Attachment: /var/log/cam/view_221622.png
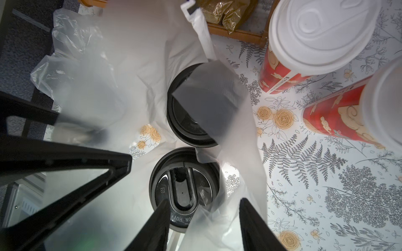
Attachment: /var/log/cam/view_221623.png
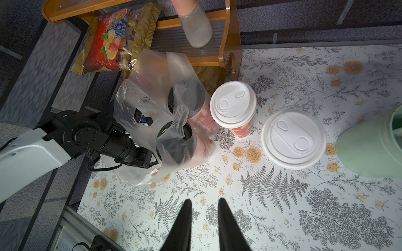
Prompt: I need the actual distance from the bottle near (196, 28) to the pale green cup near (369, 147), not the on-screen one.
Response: Just about 39 centimeters.

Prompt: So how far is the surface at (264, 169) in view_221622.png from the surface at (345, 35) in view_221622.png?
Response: It's about 22 centimeters.

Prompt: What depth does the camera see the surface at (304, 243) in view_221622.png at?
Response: I'd say 29 centimeters.

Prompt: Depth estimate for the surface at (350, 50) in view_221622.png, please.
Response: The camera is 13 centimeters from the surface at (350, 50) in view_221622.png.

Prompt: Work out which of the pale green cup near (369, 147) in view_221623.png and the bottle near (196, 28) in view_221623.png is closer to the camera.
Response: The pale green cup is the nearer one.

